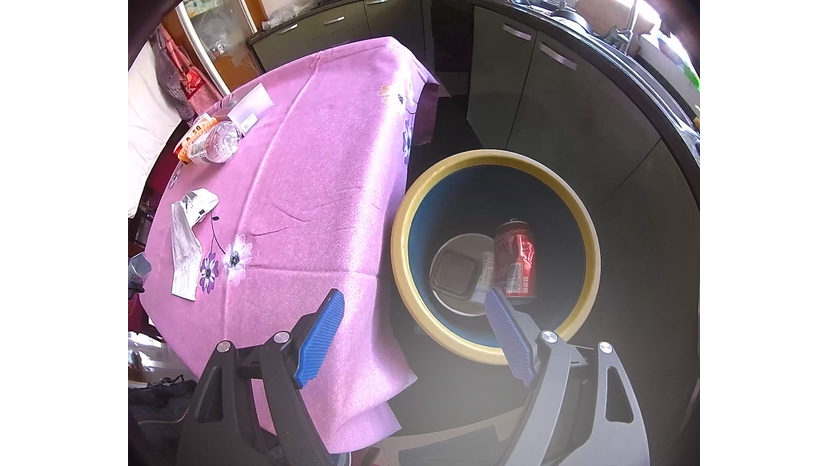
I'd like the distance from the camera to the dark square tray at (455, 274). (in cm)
33.8 cm
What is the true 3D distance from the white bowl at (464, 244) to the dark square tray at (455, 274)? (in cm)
5.0 cm
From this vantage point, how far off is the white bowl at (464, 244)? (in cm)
34.7 cm
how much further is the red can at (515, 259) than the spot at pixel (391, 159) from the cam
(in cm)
4.6 cm
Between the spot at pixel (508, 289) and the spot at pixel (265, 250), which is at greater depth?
the spot at pixel (508, 289)
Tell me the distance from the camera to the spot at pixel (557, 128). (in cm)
41.6 cm
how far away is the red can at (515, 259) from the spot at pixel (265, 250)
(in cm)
28.3 cm
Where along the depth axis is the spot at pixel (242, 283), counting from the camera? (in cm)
15.7 cm
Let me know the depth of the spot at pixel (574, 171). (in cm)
41.2 cm
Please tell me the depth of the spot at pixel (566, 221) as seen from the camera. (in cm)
22.2 cm
